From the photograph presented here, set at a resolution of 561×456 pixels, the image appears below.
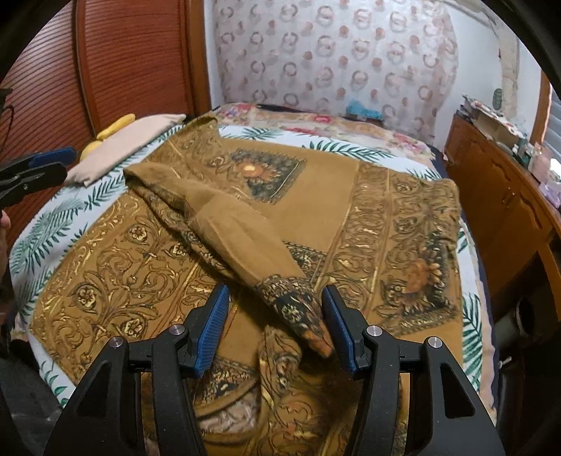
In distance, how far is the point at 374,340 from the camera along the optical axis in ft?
0.213

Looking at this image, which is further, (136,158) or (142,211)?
(136,158)

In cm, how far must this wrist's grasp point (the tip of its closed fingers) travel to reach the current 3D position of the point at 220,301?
4.4

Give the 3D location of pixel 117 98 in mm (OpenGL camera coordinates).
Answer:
(-721, 619, -647)

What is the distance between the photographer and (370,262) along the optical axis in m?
0.152

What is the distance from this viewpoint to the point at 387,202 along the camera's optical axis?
0.200 m

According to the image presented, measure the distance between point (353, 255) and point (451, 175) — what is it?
2002 mm

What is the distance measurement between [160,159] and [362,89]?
6.360ft

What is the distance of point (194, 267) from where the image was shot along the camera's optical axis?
13.8cm

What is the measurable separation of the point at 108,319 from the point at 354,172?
11.16 inches

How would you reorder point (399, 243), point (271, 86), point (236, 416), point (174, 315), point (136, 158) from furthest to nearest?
point (271, 86) > point (136, 158) > point (399, 243) > point (174, 315) > point (236, 416)

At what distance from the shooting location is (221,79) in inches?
70.42

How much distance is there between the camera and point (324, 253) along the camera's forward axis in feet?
0.532

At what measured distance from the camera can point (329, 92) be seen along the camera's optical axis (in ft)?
5.279

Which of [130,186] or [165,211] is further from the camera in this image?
[130,186]

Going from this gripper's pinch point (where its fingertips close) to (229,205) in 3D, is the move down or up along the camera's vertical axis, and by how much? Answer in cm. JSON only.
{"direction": "up", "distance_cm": 5.5}

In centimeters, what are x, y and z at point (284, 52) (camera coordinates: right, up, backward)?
(9.4, 162.3, -144.4)

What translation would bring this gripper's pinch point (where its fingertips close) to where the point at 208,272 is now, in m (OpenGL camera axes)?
(-0.044, 0.010, -0.006)

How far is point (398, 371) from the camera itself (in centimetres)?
4.9

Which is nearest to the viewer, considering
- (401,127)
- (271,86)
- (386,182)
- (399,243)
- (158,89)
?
(399,243)

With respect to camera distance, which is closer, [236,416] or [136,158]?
[236,416]

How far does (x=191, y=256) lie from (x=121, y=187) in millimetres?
211

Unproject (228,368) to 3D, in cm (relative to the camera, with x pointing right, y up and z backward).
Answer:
(-2.3, -6.7, -9.1)

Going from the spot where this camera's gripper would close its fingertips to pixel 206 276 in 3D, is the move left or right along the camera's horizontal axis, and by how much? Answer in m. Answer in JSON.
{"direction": "left", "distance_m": 0.045}

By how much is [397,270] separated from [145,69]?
1272 millimetres

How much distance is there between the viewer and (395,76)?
4.133 feet
